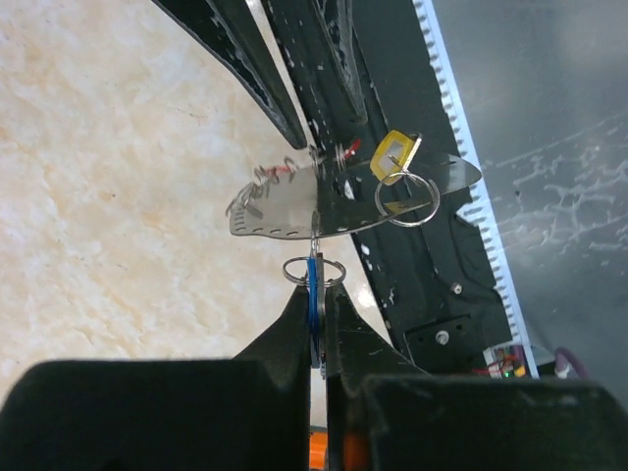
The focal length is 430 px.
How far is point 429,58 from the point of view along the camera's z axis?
358 millimetres

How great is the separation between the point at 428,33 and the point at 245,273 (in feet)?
0.907

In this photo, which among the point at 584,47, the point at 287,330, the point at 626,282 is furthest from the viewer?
the point at 626,282

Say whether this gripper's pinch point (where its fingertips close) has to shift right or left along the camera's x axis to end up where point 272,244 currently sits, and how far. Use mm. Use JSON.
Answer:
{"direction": "left", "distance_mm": 44}

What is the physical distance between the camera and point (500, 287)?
415 millimetres

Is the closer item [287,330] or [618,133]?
[287,330]

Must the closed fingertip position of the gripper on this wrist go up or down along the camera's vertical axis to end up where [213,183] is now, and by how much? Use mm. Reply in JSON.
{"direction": "up", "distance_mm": 69}

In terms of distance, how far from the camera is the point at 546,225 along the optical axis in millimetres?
394

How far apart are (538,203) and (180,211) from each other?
34.0 centimetres

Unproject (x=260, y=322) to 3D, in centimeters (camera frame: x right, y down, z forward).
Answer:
(-5.6, 9.1, 44.4)

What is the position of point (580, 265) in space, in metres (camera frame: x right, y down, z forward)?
(0.258, 0.029, 0.403)

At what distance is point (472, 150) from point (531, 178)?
61 millimetres

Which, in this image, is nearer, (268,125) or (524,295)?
(268,125)

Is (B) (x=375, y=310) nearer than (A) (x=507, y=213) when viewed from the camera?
No

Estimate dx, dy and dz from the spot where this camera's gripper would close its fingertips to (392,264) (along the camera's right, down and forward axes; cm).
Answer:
(7.4, 0.9, 26.8)

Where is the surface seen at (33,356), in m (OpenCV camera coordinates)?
(-0.310, 0.134, 0.471)

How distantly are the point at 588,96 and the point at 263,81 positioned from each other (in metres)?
0.343

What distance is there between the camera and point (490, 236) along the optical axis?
400 mm

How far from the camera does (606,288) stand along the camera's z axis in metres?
0.409

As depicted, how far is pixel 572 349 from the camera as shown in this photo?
0.430 m

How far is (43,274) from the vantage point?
0.441m

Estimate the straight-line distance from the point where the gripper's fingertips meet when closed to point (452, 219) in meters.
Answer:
0.280

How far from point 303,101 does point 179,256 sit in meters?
0.195

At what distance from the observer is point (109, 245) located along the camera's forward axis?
429 millimetres

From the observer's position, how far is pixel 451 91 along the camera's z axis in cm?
36.7

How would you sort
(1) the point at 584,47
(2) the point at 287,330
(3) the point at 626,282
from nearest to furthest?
(2) the point at 287,330
(1) the point at 584,47
(3) the point at 626,282

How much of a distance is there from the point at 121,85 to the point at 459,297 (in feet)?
1.236
